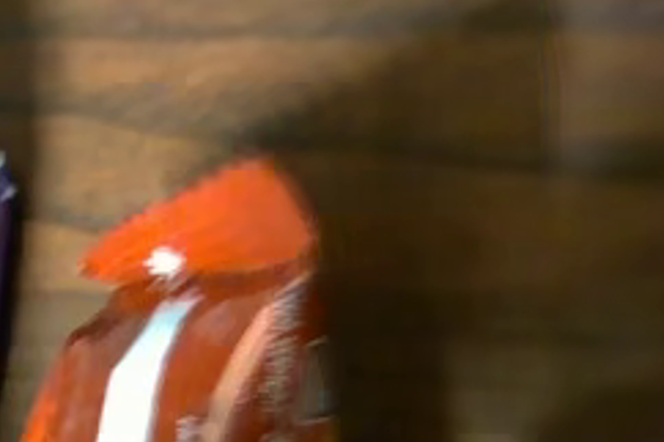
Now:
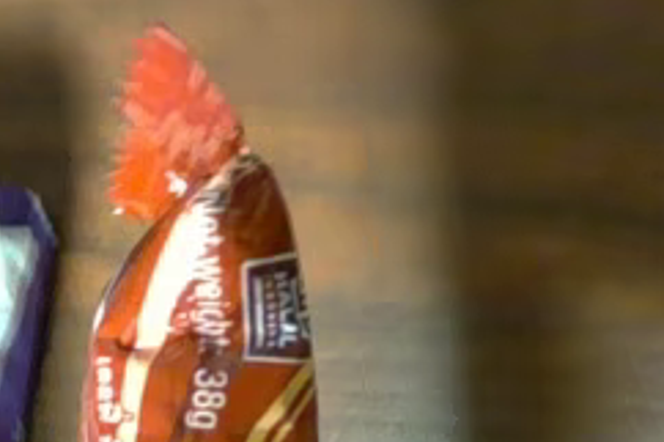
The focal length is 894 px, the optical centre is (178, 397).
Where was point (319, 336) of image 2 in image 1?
hidden
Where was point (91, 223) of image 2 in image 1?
[61, 190]
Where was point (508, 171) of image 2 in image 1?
[585, 120]
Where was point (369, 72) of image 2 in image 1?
out of view
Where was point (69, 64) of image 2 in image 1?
out of view
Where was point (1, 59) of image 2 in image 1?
out of view
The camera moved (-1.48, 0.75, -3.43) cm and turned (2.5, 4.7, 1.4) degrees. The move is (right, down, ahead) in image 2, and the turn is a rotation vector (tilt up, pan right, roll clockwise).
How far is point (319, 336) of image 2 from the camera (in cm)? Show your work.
Same point in image 1: hidden, so can't triangulate
Depth ≈ 15.5 cm
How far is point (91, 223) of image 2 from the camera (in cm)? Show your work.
Same point in image 1: (61, 190)
Lens distortion: small
Corrected for the turn = (61, 190) rotated by (-2.5, -4.7, -1.4) degrees = (-18, 232)
Parallax in x = -18 - 91 = -109 px
Pixels from centre = -18 - 178 = -196 px
Depth = (focal length × move right - pixels from centre × move ahead) / parallax = (894 × (-1.48) - (-196) × (-3.43)) / (-109) = (-1323.12 - 672.28) / (-109) = -1995.4 / (-109) = 18.3 cm
